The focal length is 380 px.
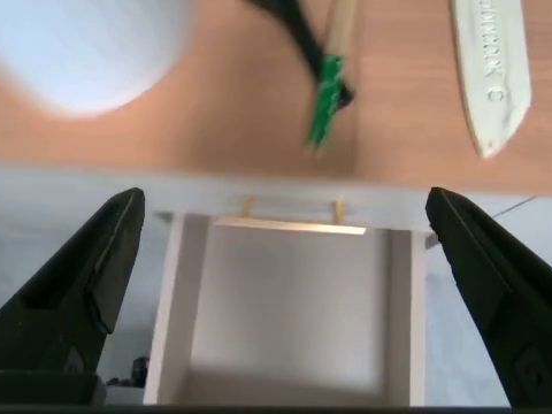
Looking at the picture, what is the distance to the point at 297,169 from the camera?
26.5 cm

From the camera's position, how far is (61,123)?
288mm

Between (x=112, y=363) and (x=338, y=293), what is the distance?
67.7 centimetres

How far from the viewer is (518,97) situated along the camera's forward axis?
267mm

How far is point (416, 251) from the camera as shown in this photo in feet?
1.78

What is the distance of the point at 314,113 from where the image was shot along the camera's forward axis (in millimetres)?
275

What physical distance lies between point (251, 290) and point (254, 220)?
1.003 feet

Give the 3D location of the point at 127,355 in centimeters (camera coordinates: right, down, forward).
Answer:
(-39.2, 39.2, 96.9)

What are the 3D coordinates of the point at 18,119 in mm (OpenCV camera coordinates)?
(-208, -71, 294)

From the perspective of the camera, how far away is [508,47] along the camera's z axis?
27.8 centimetres

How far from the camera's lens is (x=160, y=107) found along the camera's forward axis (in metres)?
0.29

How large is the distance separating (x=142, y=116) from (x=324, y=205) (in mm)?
166

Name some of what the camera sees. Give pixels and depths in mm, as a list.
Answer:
- holder (91, 46): 235 mm

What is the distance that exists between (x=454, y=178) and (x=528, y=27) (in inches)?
5.41

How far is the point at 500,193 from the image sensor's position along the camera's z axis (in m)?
0.25
